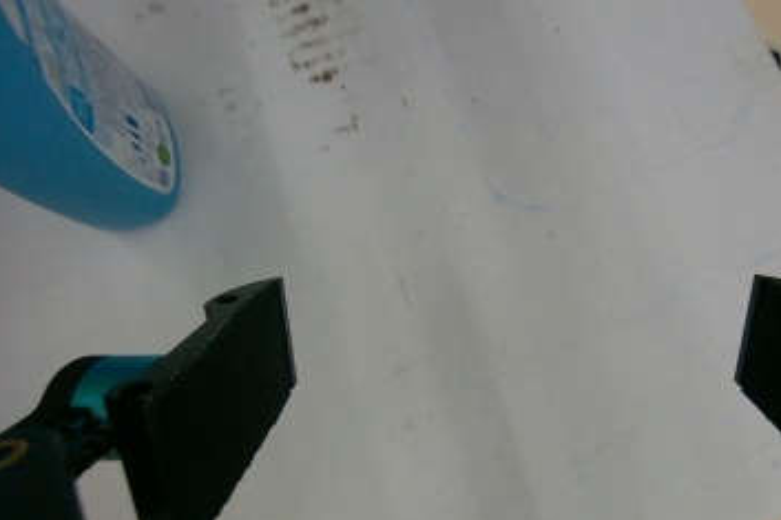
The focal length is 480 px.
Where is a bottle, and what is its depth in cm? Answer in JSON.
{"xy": [85, 160], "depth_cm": 18.3}
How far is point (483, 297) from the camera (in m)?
0.256
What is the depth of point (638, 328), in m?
0.261
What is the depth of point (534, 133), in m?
0.276
